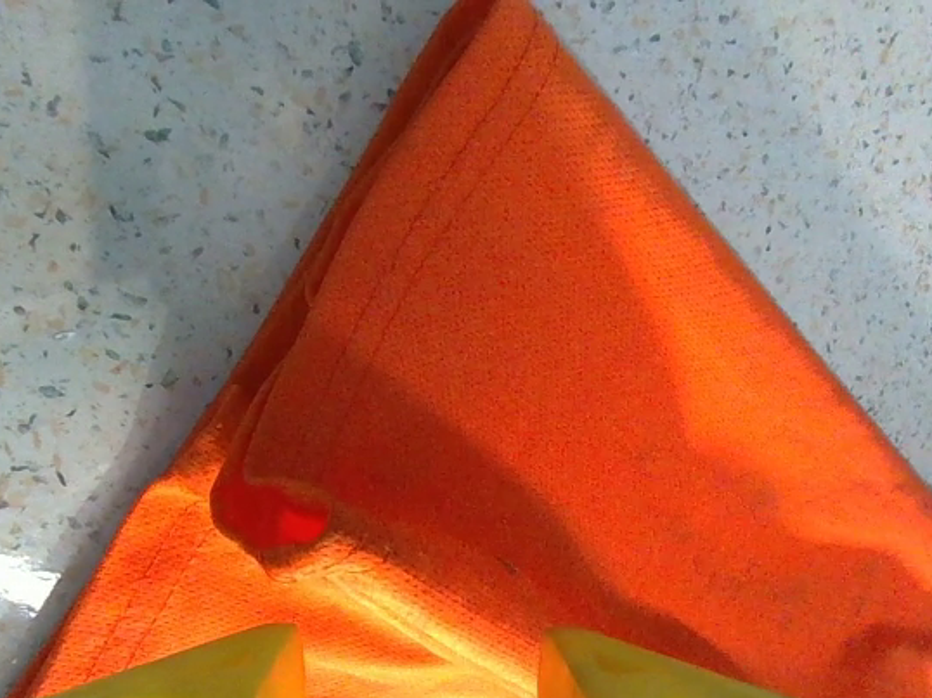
Report the depth value at the orange fabric @ (520,407).
A) 2.1 cm
B) 16.8 cm
C) 8.4 cm
D) 4.2 cm
Answer: B
Should you shift left or right to be lined up with the orange fabric @ (520,407)?
A) right
B) left
Answer: A
